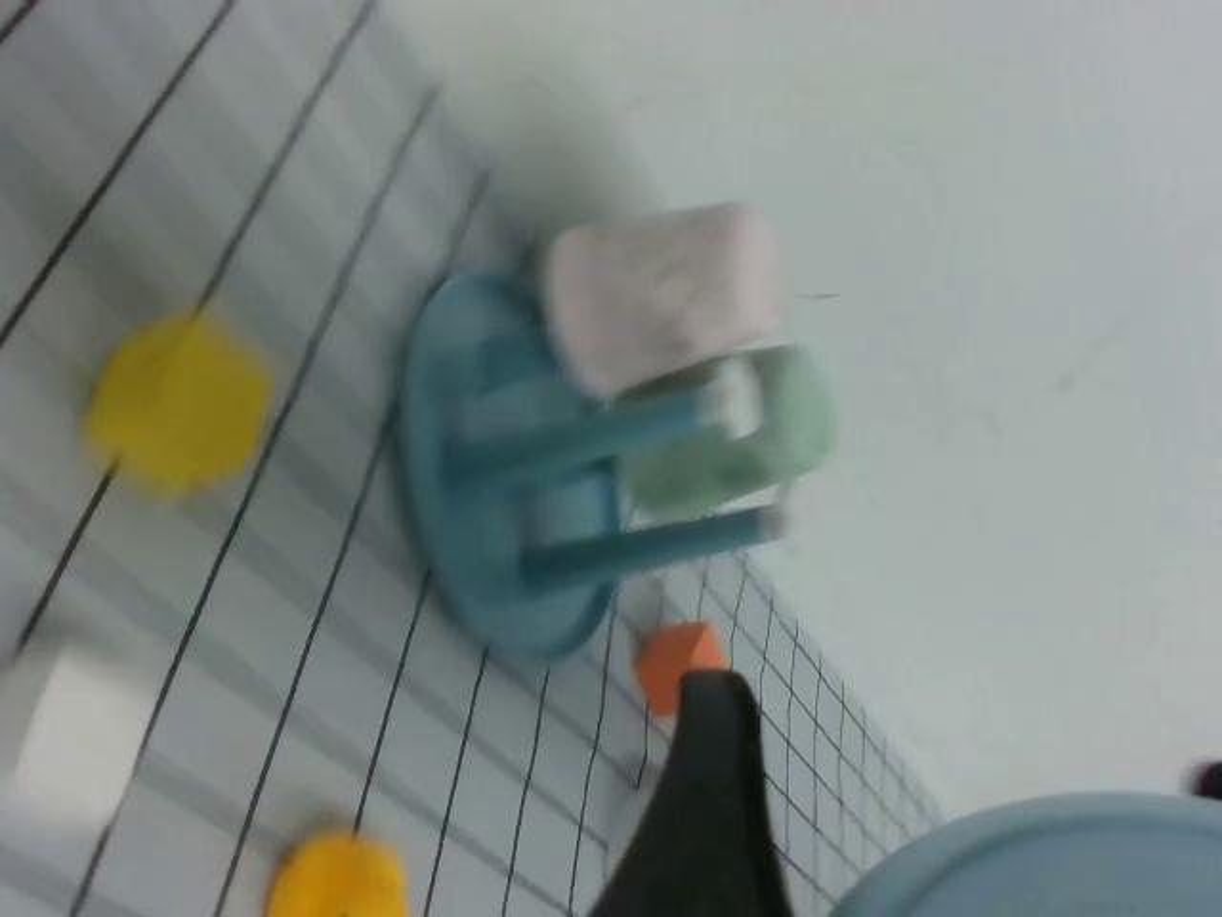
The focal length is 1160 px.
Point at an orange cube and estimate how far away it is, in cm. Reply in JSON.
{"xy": [676, 650], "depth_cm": 64.2}
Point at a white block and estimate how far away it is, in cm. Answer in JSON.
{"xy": [73, 711], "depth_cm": 30.4}
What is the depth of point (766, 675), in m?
0.826
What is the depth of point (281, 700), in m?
0.406
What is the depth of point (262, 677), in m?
0.401
